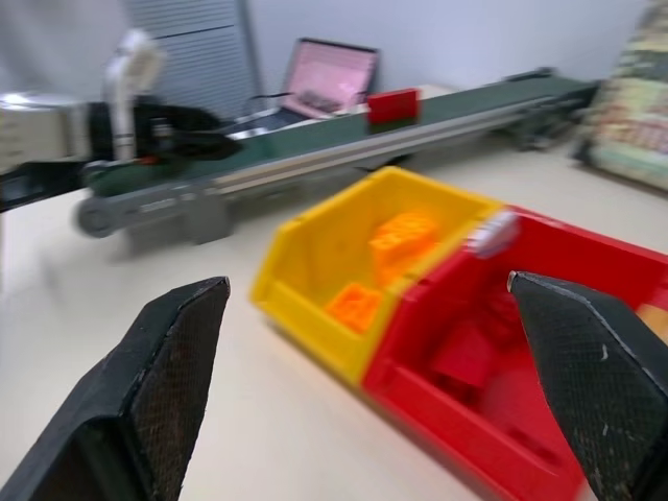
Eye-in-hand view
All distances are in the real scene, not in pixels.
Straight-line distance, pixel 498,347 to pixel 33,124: 39.6 cm.
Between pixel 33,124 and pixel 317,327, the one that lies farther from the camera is pixel 33,124.
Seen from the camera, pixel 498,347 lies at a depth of 27.1 cm.
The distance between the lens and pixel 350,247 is 36.0 cm.
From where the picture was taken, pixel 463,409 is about 20.8 cm away.
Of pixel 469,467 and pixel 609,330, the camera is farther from pixel 469,467.
